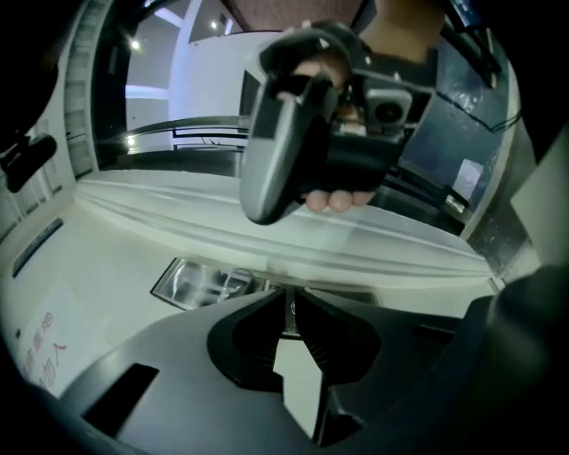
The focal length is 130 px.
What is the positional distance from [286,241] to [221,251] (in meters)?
0.097

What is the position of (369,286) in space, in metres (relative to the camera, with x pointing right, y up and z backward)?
(0.138, -0.102, -0.193)

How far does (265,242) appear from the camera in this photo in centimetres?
19.6

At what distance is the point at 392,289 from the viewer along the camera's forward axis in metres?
0.193

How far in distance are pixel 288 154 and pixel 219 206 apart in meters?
0.187

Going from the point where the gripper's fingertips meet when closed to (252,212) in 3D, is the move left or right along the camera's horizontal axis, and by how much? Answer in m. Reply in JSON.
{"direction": "left", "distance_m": 0.035}

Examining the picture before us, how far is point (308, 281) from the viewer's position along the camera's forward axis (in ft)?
0.624

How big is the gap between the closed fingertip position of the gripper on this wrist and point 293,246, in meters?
0.090

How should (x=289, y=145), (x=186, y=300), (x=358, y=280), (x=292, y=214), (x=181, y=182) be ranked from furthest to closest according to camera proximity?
(x=181, y=182) > (x=292, y=214) > (x=358, y=280) > (x=186, y=300) > (x=289, y=145)

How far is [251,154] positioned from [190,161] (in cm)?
46.9

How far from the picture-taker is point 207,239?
0.182 m

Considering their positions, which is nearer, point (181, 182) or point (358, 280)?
point (358, 280)

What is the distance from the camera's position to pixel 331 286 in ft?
0.611

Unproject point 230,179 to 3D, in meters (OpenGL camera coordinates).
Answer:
(-0.181, 0.149, -0.404)

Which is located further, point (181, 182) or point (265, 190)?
point (181, 182)

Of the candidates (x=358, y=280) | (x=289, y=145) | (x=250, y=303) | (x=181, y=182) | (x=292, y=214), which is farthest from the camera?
(x=181, y=182)

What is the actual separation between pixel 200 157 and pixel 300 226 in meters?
0.433

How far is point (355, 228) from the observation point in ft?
0.780

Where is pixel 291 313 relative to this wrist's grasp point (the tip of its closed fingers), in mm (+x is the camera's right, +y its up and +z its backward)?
(-3, -47, -28)

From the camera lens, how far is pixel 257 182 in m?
0.099

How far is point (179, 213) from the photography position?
206 millimetres

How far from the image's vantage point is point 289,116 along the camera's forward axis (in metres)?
0.078

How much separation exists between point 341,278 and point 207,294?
0.187m

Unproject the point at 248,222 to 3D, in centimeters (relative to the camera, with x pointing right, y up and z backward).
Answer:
(-6.2, 0.5, -21.5)

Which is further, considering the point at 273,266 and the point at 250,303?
the point at 273,266

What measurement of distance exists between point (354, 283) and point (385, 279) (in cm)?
5.8

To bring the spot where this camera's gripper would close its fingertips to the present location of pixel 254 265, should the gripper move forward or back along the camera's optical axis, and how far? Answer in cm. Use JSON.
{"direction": "forward", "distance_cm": 7.7}
